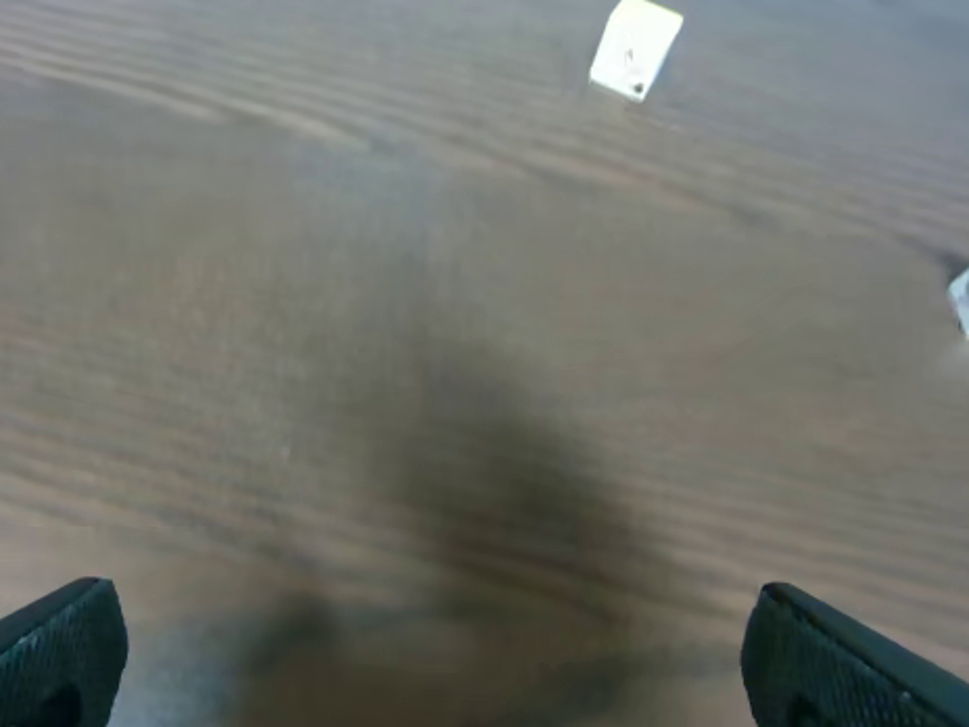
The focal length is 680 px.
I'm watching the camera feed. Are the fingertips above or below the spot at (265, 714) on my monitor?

above

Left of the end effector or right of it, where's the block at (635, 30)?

right

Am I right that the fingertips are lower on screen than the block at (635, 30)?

yes

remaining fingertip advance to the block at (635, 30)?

28.1 cm

